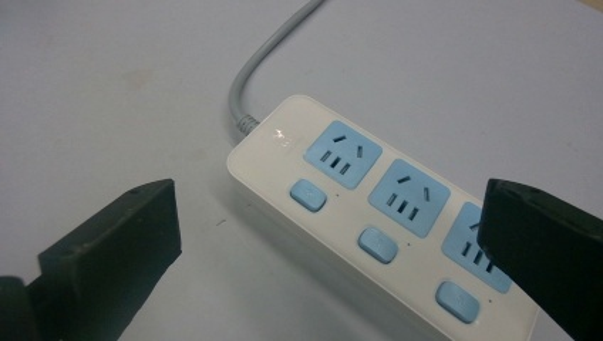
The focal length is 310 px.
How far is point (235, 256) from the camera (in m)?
0.17
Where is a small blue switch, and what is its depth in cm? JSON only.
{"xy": [306, 193], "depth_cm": 16.0}
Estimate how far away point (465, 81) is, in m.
0.25
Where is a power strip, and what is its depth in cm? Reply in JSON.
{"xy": [386, 218], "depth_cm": 15.7}
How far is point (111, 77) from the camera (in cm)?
23.4
